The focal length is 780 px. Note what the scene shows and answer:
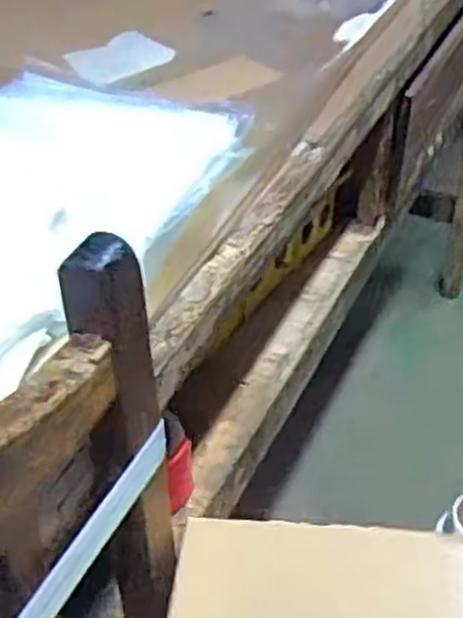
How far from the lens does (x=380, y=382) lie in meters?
1.937

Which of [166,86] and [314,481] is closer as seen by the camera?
[166,86]

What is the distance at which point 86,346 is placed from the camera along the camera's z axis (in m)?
0.337

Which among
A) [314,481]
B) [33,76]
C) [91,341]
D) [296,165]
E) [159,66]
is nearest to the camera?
[91,341]

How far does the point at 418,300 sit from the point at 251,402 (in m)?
1.328

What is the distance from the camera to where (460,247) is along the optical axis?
6.604ft

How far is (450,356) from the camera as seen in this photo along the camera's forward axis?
2045 millimetres

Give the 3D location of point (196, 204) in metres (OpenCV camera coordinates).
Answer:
(-0.027, -0.077, 0.586)

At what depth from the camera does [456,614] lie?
1.482 ft

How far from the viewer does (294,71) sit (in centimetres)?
77.8

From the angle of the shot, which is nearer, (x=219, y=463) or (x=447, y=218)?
(x=219, y=463)

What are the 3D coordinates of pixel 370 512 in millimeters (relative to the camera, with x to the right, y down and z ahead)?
(334, 490, 1863)

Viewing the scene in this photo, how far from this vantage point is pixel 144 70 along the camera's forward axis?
0.800 meters

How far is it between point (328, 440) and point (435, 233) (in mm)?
566

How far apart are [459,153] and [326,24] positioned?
102.4cm

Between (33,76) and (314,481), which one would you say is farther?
(314,481)

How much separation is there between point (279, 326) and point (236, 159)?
236 mm

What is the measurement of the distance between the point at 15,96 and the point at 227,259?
0.300 meters

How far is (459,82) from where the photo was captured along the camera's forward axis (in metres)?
1.139

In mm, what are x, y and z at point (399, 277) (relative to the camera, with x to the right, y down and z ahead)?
(407, -73, 1955)

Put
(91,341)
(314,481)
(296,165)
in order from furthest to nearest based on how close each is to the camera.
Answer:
(314,481)
(296,165)
(91,341)

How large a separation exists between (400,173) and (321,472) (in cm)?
101.4

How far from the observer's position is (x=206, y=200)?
58.7 cm
